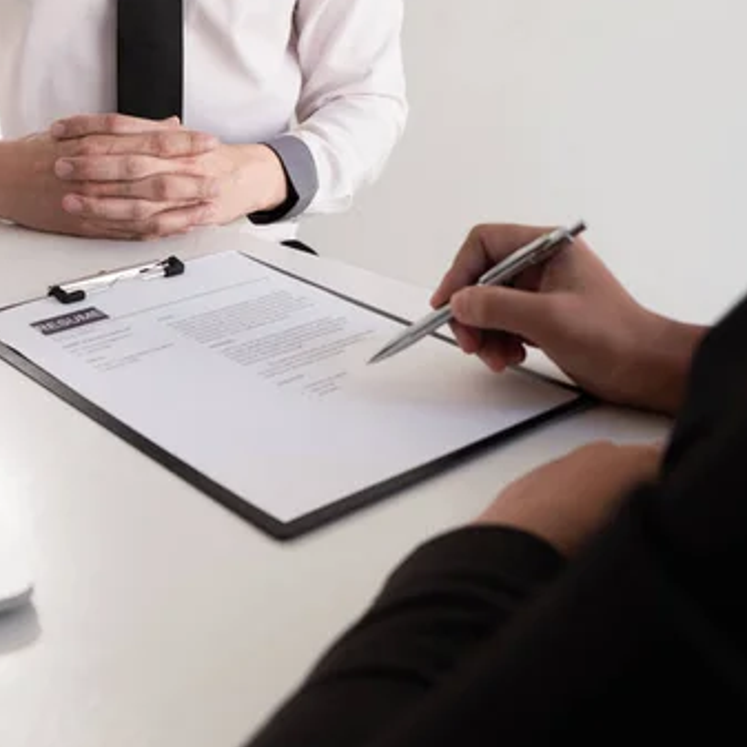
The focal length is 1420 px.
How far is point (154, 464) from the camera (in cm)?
68.7
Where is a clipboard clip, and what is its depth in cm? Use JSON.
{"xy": [116, 278], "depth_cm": 91.0}
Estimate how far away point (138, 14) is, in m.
1.210
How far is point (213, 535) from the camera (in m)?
0.638
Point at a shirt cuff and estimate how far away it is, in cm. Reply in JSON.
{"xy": [295, 180], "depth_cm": 114.7}
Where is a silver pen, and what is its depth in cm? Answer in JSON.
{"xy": [486, 280], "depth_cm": 78.8}
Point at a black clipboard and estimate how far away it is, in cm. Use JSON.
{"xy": [207, 482], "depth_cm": 66.9}
